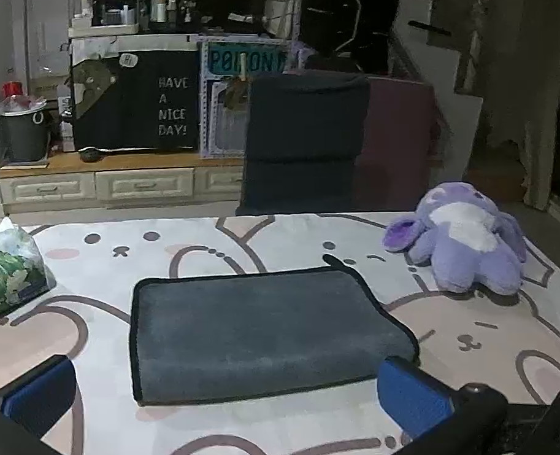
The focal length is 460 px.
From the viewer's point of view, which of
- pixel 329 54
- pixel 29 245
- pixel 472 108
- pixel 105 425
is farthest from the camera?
pixel 472 108

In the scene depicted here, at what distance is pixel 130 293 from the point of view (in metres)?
0.535

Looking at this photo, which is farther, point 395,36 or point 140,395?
point 395,36

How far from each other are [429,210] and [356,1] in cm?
157.6

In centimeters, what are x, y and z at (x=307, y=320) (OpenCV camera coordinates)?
(3.2, 10.5, 51.6)

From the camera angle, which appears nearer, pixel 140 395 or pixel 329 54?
pixel 140 395

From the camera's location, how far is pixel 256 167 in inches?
52.92

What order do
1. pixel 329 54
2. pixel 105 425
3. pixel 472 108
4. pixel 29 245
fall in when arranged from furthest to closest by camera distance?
pixel 472 108
pixel 329 54
pixel 29 245
pixel 105 425

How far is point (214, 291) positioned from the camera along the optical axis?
1.782 ft

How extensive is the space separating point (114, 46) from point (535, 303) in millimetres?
1948

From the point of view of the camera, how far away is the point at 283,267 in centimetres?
61.9

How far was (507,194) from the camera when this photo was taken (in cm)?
283.6

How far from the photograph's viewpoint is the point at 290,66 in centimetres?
207.5

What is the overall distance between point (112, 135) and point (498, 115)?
2.552 metres

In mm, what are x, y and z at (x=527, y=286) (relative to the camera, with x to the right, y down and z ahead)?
(395, 87, 649)

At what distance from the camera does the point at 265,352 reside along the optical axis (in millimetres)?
456

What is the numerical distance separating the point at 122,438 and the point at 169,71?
1.922 metres

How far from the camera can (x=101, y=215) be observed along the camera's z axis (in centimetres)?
210.9

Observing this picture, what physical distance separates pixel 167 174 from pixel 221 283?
5.601 ft

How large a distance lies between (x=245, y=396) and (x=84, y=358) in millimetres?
172

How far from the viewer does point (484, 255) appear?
59.6 centimetres

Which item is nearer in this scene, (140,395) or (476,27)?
(140,395)

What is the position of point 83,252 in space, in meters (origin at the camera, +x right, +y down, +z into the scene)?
(-0.271, 0.033, 0.594)
